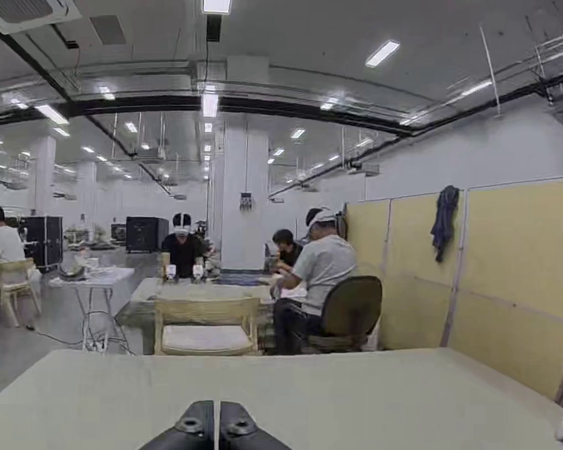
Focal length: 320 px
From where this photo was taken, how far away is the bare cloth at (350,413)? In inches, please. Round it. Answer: It's about 34 in away.
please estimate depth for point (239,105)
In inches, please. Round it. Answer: About 247 in.
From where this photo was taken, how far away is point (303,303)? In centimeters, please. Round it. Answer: Its depth is about 203 cm.
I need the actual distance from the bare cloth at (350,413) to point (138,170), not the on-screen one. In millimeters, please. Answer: They're about 7921 mm apart.
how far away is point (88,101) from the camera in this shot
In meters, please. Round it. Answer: The depth is 5.45 m.
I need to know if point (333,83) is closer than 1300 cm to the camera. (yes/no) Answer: Yes
